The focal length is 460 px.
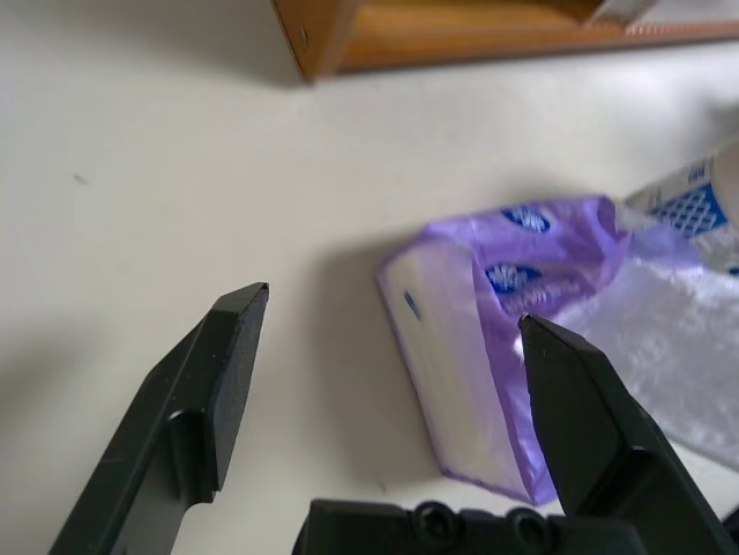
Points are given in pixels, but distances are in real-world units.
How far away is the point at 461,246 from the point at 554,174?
0.133 metres

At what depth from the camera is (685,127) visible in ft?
1.012

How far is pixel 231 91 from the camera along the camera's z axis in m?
0.185

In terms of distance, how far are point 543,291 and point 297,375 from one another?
8.9 centimetres

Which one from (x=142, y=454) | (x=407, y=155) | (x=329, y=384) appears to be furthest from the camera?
(x=407, y=155)

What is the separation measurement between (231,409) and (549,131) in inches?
9.48

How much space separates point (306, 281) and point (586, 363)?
0.353ft

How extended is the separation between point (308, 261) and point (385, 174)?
0.058m

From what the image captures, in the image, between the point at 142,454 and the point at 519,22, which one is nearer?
the point at 142,454

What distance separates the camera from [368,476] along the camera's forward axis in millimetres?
151

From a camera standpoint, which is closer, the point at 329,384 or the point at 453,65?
the point at 329,384

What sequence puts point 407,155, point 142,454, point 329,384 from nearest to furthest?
point 142,454 → point 329,384 → point 407,155

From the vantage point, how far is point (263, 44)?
19.9 cm

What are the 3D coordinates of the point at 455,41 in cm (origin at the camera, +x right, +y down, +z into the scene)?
(4.4, -12.2, 23.3)

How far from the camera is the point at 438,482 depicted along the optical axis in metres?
0.157

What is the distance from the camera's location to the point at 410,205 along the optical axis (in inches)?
7.89

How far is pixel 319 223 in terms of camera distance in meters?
0.180

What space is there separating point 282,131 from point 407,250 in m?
0.076

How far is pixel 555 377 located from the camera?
9.1 cm

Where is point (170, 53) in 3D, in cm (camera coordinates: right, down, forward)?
(-7.9, -9.0, 18.0)

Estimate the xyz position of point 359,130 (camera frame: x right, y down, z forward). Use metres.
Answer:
(-0.004, -0.067, 0.204)

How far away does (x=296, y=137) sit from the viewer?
0.623 ft
